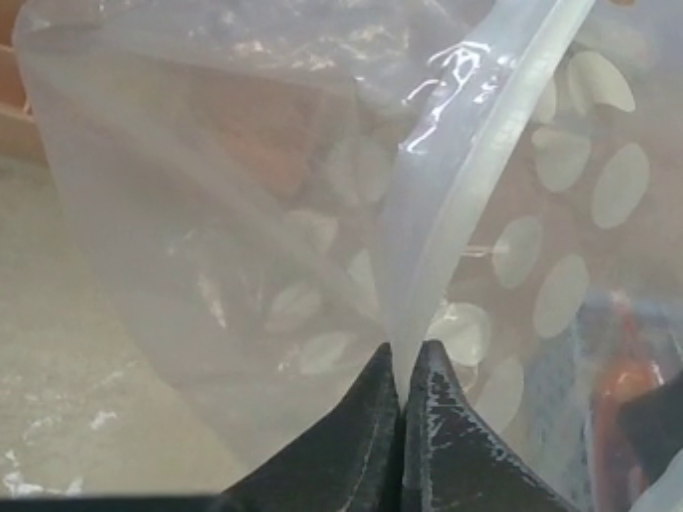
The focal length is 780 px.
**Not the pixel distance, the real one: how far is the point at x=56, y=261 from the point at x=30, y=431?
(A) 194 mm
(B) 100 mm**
B

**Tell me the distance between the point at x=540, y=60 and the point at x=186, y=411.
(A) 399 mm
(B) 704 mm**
A

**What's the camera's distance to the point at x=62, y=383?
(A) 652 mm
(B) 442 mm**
B

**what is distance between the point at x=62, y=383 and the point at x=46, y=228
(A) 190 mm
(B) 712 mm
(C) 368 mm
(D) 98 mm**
D

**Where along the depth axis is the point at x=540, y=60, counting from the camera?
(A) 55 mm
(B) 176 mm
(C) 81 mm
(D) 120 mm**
C

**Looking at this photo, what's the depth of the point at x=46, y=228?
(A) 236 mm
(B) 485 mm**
B

